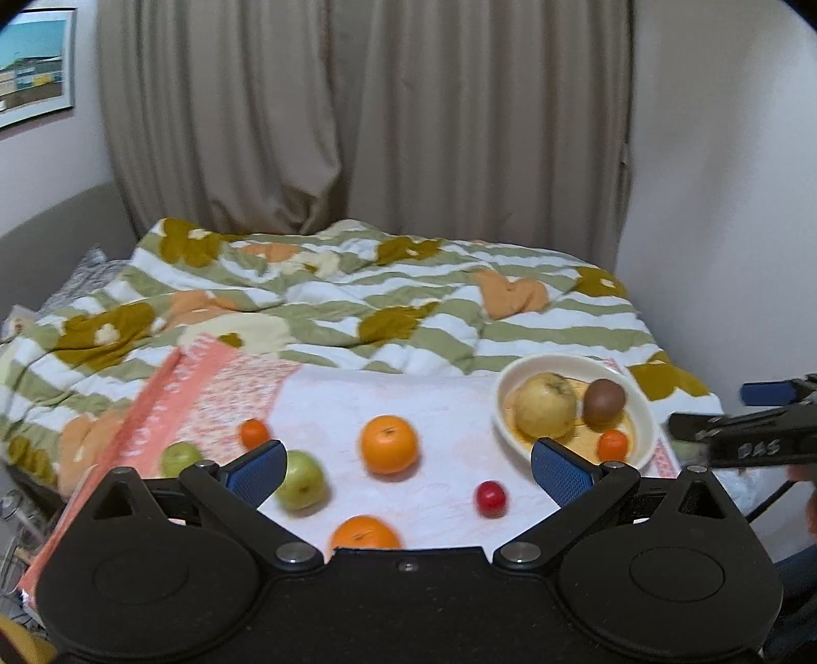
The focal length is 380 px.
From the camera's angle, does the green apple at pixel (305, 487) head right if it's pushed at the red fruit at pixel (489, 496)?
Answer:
Yes.
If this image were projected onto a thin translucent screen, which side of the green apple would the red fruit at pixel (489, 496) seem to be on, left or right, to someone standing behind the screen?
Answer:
Left.
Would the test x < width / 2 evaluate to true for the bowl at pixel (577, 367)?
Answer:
No.
